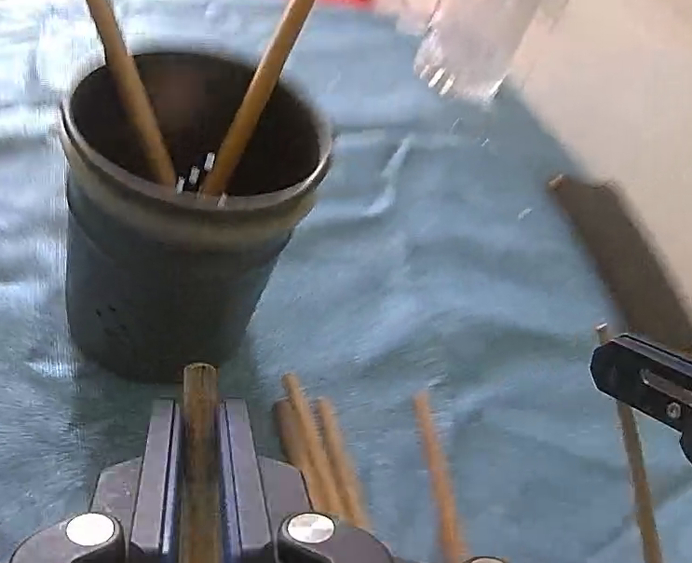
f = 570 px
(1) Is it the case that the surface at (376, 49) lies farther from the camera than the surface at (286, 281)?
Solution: yep
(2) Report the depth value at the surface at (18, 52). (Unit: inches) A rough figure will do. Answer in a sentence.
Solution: The camera's distance to the surface at (18, 52) comes out to 12 in.
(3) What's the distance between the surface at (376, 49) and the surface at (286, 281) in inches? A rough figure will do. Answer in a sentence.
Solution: The 3D distance between the surface at (376, 49) and the surface at (286, 281) comes to 11 in.
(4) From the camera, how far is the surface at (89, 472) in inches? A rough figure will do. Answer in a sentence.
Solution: In this image, the depth of the surface at (89, 472) is roughly 7 in.
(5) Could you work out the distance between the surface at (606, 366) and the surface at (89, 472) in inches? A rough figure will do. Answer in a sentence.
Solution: The Euclidean distance from the surface at (606, 366) to the surface at (89, 472) measures 7 in.
